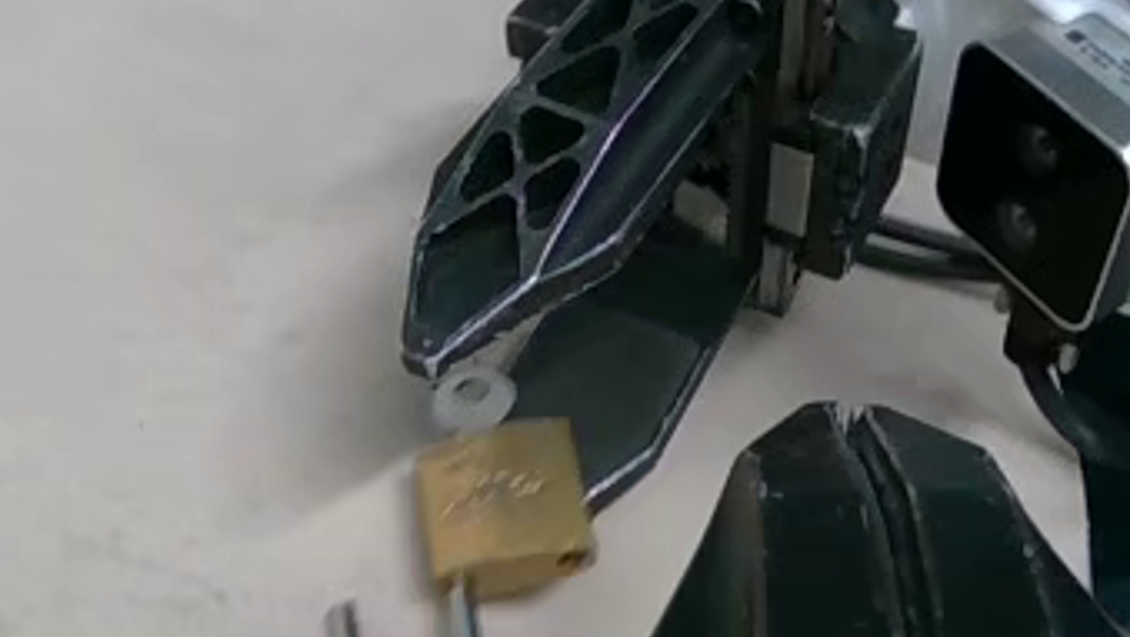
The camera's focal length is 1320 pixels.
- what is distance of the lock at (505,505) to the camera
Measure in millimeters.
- 201 mm.
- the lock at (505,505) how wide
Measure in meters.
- 0.025 m.
